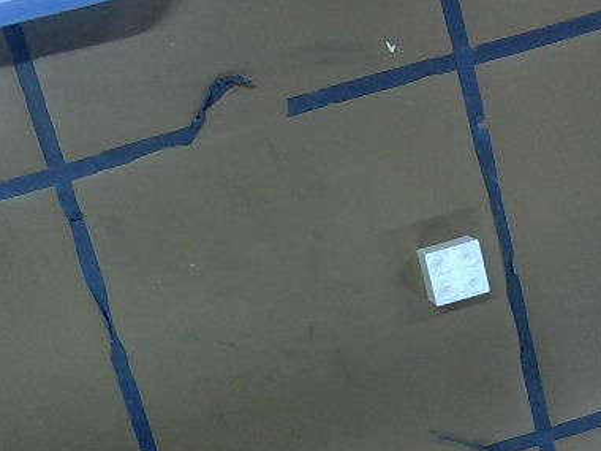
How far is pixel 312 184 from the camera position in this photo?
1.414 feet

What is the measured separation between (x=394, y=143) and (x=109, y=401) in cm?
22.9

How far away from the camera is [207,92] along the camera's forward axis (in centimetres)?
41.8

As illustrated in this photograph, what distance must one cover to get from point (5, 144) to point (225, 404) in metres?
0.198

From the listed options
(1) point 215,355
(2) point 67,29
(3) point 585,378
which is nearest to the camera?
(2) point 67,29

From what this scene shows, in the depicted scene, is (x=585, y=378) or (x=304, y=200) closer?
(x=304, y=200)

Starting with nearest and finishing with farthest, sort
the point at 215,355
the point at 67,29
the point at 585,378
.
the point at 67,29, the point at 215,355, the point at 585,378

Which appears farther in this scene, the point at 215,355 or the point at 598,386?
the point at 598,386

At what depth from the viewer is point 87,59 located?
0.409 metres

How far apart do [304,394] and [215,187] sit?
0.450ft

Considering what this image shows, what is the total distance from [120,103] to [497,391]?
0.939 ft

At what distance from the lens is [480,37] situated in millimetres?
434

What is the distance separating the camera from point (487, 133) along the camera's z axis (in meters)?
0.440

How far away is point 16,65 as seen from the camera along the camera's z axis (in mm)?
404

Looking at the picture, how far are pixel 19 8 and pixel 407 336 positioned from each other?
284 millimetres

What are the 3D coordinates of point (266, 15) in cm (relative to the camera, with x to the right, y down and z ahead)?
(-1.9, -11.8, 41.8)

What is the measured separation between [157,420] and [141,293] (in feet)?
0.259

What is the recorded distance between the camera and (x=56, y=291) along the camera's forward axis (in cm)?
41.9

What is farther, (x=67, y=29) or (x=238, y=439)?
(x=238, y=439)

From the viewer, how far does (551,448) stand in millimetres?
466

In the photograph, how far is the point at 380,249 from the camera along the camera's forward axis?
0.440 m

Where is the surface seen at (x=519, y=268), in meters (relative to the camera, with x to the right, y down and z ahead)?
(0.133, 0.026, 0.451)

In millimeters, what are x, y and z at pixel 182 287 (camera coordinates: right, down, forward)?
(-70, 36, 428)
